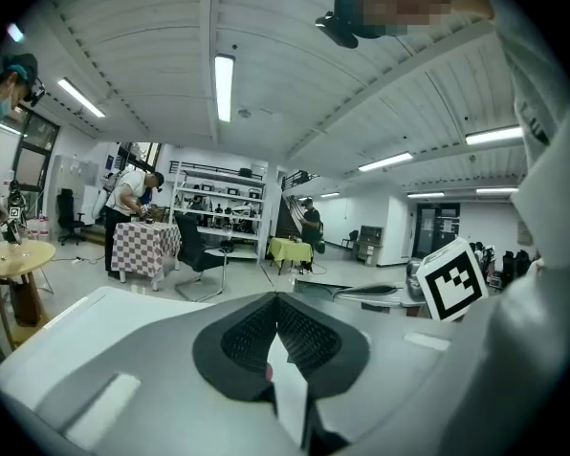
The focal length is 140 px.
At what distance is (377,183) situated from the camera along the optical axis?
464.5 cm

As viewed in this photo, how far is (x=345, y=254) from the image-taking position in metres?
5.484

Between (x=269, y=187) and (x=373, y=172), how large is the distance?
3.173m

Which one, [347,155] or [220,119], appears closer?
[220,119]

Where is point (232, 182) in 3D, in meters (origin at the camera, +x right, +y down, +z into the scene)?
(-1.248, -1.108, 3.261)

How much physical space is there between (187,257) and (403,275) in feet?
17.956

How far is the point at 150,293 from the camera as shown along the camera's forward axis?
1.247m

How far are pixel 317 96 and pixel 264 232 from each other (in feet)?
9.839

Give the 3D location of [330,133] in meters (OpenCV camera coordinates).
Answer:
(0.925, -1.886, 2.528)

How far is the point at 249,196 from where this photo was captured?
326.5cm

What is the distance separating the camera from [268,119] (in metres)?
2.363

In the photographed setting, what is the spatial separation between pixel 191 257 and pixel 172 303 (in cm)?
136.3

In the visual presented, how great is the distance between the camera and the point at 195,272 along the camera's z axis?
7.049ft

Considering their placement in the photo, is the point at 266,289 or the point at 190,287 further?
the point at 266,289

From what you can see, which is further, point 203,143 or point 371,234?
point 371,234

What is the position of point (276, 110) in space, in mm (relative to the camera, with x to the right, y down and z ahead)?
(-119, -2025, 2072)

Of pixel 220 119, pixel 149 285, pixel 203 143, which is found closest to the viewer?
pixel 149 285

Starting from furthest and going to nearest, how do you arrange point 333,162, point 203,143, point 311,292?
point 333,162
point 203,143
point 311,292

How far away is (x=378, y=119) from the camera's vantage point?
6.037 feet

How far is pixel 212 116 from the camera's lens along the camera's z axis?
78.25 inches

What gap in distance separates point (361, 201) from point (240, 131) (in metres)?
4.695

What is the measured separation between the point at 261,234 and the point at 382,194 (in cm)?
433.5

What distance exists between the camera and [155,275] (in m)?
1.271
